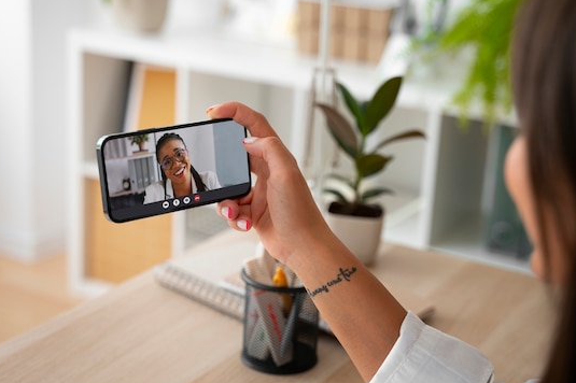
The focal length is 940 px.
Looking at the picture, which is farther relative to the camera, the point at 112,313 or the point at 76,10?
the point at 76,10

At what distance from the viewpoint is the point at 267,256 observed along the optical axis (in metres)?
1.31

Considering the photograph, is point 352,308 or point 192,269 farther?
point 192,269

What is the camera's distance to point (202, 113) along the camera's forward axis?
2707 millimetres

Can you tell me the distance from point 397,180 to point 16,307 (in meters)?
1.26

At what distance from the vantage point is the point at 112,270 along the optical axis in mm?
2977

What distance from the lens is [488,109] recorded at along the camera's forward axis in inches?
83.6

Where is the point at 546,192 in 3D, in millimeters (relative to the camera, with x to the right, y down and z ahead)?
(184, 0, 667)

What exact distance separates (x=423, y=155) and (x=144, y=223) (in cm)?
88

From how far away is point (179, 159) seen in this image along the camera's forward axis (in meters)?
1.14

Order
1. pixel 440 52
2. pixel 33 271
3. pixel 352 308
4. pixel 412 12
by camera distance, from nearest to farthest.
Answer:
pixel 352 308 → pixel 440 52 → pixel 412 12 → pixel 33 271

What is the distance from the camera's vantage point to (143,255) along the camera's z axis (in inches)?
116

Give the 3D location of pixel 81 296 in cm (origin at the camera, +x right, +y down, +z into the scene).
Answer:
(-67, 34, 303)

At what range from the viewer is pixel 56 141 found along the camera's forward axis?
329 centimetres

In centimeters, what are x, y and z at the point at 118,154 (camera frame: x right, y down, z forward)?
(-19, -4, 107)

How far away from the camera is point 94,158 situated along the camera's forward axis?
9.62 ft

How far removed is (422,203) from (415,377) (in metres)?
1.59

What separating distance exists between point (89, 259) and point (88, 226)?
116mm

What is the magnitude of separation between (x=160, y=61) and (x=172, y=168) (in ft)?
5.19

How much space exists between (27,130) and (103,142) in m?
2.24

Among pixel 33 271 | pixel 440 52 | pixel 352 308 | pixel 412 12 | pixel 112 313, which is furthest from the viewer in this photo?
pixel 33 271

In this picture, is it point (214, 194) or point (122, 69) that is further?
point (122, 69)

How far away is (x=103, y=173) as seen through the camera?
1.06 m
